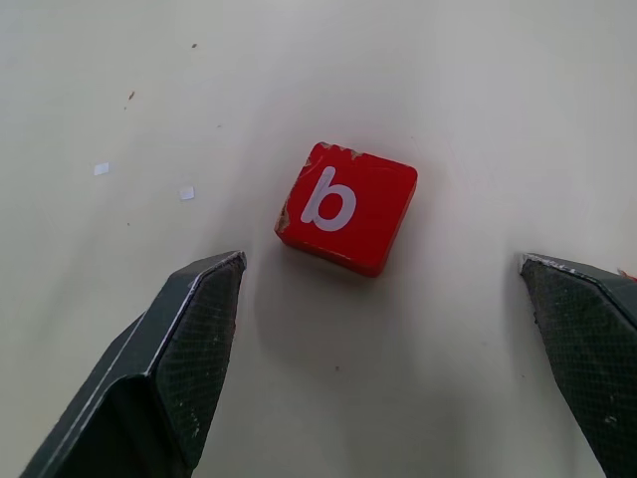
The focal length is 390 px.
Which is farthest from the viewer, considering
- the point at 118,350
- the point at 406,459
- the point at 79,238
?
the point at 79,238

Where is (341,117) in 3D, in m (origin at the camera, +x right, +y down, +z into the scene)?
(0.009, -0.039, 0.125)

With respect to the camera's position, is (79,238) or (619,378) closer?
(619,378)

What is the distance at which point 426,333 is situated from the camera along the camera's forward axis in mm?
98

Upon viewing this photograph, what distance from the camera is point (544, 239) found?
10.5 cm

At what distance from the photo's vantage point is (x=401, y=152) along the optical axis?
0.389 ft

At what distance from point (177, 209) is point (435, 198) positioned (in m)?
0.08

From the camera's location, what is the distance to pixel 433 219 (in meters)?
0.11

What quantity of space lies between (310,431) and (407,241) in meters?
0.06

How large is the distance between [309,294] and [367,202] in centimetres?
2.9

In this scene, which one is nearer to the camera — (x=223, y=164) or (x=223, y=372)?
(x=223, y=372)

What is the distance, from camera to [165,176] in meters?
0.13

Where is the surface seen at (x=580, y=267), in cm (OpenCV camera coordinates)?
(5.6, 0.6, 8.1)

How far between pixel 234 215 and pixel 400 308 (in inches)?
2.15

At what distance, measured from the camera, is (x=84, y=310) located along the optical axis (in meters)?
0.11

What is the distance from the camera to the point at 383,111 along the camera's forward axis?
124mm

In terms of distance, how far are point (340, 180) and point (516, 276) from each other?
5.2 cm

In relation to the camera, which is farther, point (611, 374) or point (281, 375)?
point (281, 375)

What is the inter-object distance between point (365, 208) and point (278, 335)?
0.04 m

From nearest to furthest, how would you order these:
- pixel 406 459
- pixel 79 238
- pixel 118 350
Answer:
pixel 118 350
pixel 406 459
pixel 79 238

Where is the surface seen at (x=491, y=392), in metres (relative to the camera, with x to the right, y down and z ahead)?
(0.042, 0.036, 0.092)

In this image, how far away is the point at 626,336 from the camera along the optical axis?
0.207 feet

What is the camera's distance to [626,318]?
0.06 m
